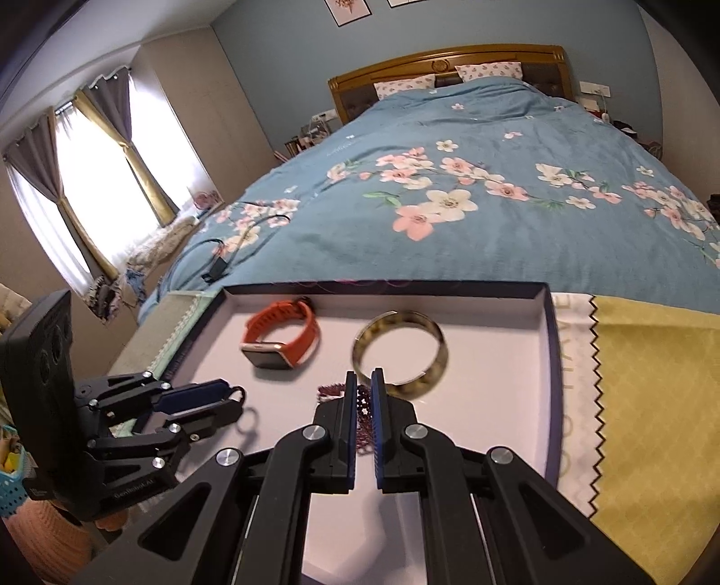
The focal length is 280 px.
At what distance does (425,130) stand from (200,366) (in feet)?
2.957

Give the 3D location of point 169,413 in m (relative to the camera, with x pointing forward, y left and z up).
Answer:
(0.153, 0.137, -0.073)

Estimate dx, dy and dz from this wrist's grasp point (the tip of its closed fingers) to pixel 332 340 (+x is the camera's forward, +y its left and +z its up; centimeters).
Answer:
(7.8, 2.3, 1.5)

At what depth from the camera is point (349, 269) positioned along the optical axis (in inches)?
15.70

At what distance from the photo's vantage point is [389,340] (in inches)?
7.46

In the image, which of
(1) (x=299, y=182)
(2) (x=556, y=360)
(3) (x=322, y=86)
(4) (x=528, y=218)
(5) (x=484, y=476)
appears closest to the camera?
(5) (x=484, y=476)

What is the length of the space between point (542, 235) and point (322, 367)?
327 mm

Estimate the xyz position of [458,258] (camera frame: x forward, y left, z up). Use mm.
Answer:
(333, -123, 68)

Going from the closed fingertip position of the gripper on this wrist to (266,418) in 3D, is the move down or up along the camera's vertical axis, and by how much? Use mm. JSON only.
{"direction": "down", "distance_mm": 39}

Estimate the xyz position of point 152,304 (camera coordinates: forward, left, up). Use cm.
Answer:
(76.9, 73.3, 2.4)

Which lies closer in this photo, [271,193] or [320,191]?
[320,191]

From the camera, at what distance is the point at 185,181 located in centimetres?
203.7

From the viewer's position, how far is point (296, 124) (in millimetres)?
2115

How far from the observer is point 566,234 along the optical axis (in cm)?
29.5

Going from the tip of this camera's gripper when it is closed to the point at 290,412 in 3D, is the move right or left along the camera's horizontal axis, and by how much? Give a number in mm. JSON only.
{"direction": "left", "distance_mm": 50}

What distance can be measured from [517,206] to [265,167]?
269.5 cm

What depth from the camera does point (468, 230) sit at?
0.356 meters

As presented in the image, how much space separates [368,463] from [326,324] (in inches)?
4.60

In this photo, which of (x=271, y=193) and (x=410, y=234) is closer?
(x=410, y=234)

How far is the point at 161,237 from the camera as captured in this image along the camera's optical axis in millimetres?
1710

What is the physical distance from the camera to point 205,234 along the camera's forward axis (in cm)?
87.3

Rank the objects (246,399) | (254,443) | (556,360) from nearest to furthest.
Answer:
(556,360) < (254,443) < (246,399)

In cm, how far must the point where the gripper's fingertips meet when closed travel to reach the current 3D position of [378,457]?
5.6

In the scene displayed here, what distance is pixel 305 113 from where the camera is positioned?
78.60 inches

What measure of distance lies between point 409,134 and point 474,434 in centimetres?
87.1

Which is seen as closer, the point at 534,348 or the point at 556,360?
the point at 556,360

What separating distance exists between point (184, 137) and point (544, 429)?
8.696ft
